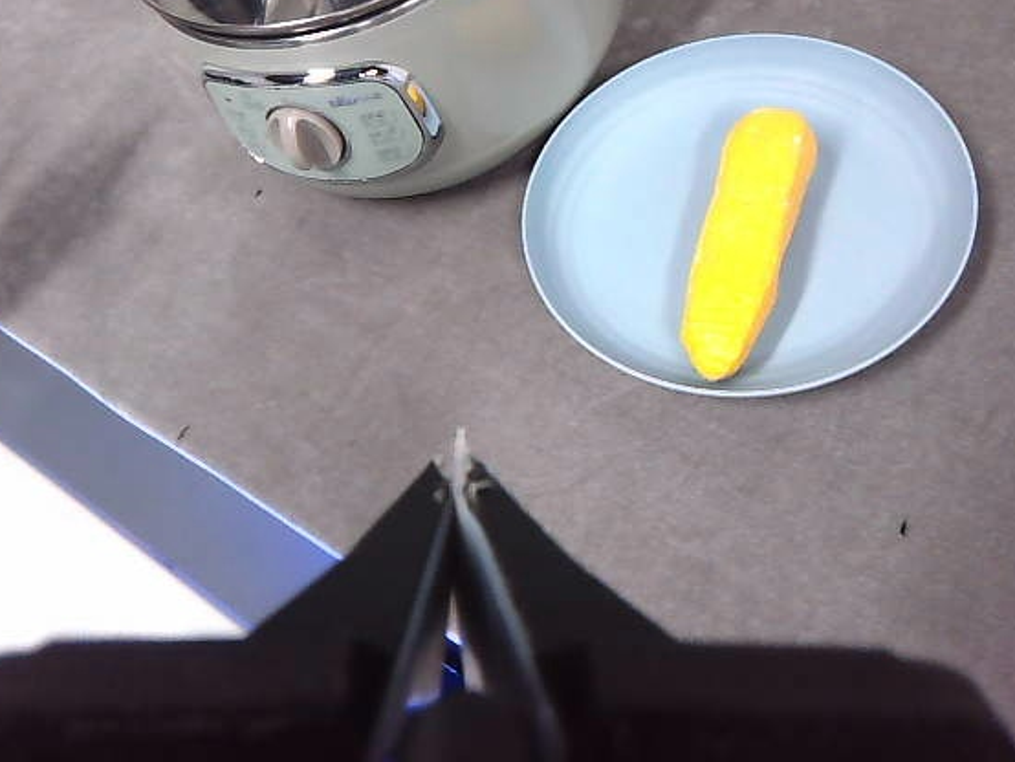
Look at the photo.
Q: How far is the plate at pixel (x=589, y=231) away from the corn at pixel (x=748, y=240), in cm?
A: Somewhere around 8.7 centimetres.
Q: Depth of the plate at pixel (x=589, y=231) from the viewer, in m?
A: About 0.422 metres.
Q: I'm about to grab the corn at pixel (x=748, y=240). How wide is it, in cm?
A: Roughly 3.6 centimetres.
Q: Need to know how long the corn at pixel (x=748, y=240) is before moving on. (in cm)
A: I make the corn at pixel (x=748, y=240) about 13.2 centimetres.
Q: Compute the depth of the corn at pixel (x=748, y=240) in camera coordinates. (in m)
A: Roughly 0.359 metres from the viewpoint.
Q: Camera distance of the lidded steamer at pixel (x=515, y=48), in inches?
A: The lidded steamer at pixel (x=515, y=48) sits about 15.1 inches away.
